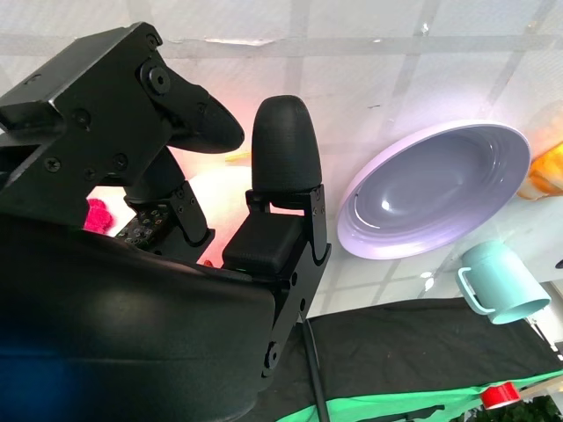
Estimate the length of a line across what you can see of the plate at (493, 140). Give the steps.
True size ≈ 19.1 cm
Edge pixels: (338, 235), (526, 141)
Size in the image = √((526 - 338)² + (235 - 141)²) = 210 px
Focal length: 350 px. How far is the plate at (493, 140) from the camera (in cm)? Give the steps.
Distance = focal length · true size / size in the image = 350 · 19.1 / 210 = 31.8 cm
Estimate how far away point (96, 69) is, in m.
0.072
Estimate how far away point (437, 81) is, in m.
0.271
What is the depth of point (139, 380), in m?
0.062
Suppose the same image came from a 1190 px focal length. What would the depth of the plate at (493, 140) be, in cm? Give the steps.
Distance = focal length · true size / size in the image = 1190 · 19.1 / 210 = 108.2 cm
